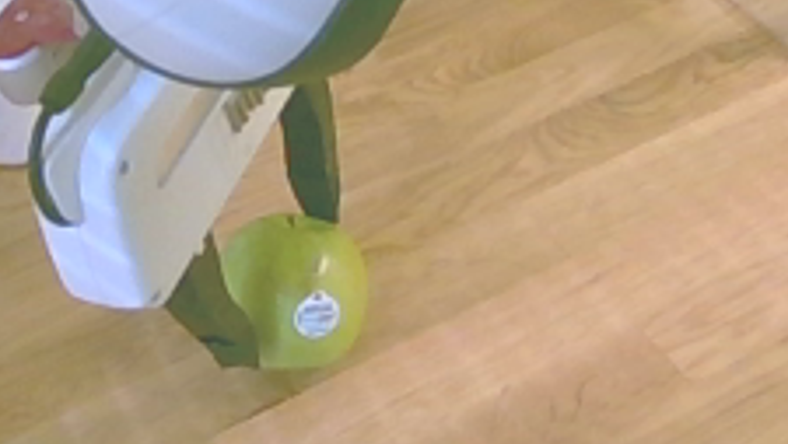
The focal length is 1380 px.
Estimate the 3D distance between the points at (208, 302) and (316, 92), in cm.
10.9
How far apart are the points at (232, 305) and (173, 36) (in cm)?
24.6
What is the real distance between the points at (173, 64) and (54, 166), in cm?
11.9
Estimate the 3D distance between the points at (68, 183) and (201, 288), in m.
0.104
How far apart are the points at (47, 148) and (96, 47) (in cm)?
4.0
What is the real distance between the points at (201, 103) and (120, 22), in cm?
16.7
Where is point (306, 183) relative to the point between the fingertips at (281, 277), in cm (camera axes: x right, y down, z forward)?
0.9, -4.2, 1.6
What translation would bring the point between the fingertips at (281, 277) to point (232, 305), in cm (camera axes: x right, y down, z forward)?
-0.8, 0.1, -6.5
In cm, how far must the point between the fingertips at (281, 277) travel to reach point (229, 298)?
6.9
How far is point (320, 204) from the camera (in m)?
0.656
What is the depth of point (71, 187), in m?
0.464
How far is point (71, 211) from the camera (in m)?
0.469
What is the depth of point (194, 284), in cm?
54.9
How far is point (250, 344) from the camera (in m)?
0.587
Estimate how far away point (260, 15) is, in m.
0.343
